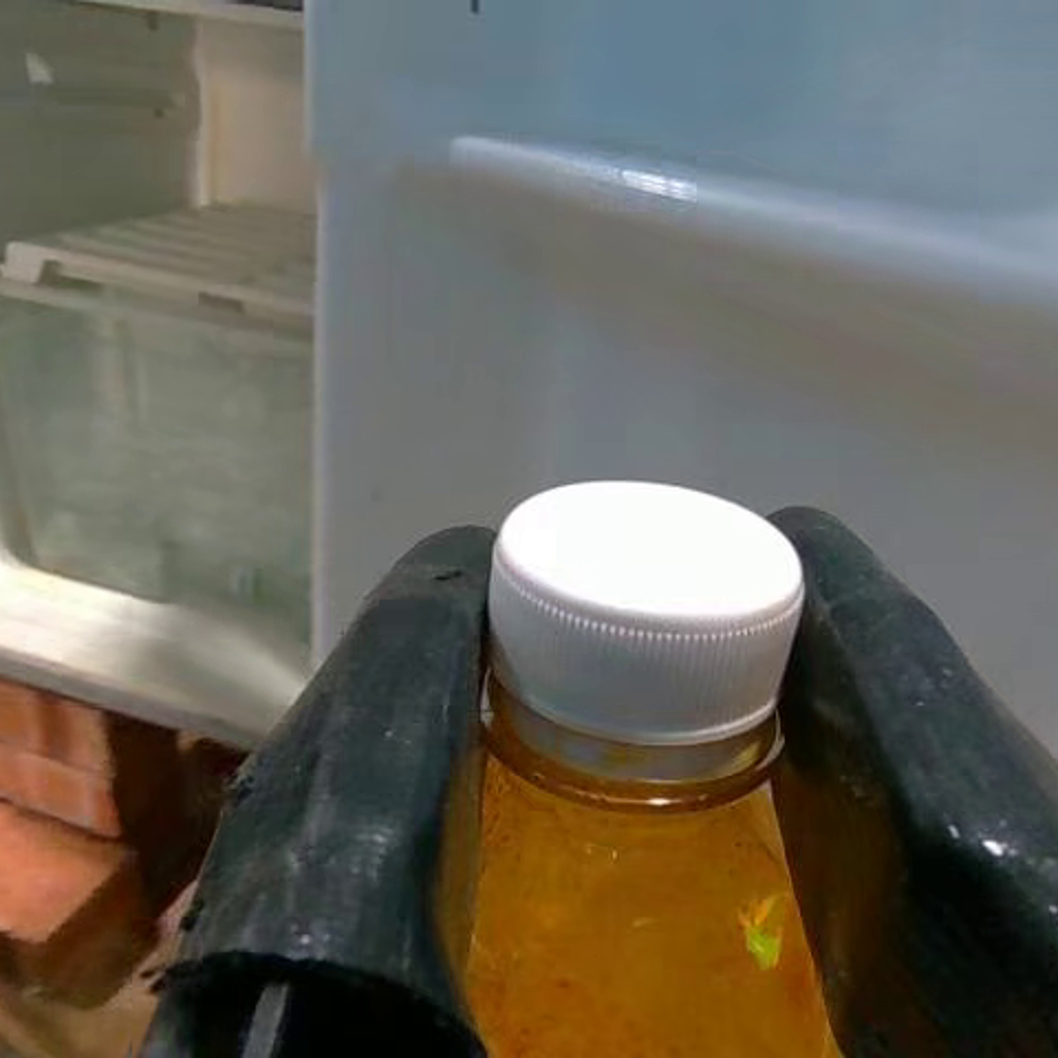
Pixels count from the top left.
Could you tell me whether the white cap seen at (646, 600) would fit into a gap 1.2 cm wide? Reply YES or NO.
NO
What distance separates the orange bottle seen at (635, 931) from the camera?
8.2 cm
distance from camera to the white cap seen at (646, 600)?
7.0 cm
